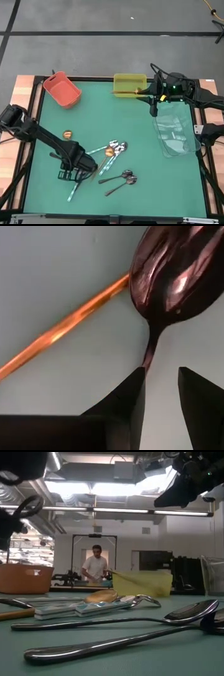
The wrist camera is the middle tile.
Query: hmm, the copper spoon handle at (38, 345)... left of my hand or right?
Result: left
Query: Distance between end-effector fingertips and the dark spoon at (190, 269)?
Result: Looks like 5.6 cm.
